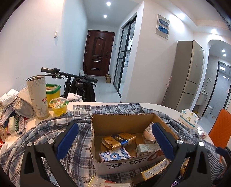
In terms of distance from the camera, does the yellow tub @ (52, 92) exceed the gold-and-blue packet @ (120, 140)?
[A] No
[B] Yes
[B] Yes
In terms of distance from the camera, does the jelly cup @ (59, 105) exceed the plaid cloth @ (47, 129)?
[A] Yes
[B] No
[A] Yes
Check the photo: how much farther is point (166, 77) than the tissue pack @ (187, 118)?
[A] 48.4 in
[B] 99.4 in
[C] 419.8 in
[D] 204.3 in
[A] 48.4 in
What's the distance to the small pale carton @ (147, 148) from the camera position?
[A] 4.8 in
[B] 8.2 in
[B] 8.2 in
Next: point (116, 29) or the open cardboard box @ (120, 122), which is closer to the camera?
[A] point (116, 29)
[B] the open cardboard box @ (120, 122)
[B] the open cardboard box @ (120, 122)
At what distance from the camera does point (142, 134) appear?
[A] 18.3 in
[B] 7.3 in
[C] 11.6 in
[C] 11.6 in
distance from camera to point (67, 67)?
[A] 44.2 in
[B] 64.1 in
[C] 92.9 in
[B] 64.1 in
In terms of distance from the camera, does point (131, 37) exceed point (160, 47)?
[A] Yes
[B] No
[A] Yes
